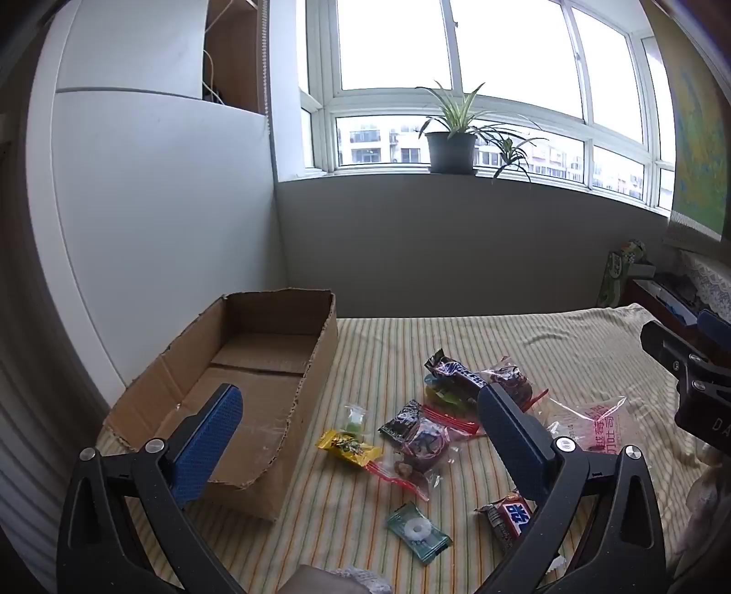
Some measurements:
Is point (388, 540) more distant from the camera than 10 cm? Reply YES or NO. YES
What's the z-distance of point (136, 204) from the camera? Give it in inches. Roughly 10.2 in.
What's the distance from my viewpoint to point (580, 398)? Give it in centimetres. The camera is 22.2 cm from point (580, 398).
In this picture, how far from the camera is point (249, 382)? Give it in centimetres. The camera is 28.8 cm from point (249, 382).
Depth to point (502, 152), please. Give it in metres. Point (502, 152) sits about 0.498 m away.
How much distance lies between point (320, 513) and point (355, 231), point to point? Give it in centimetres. Around 69.2 cm.
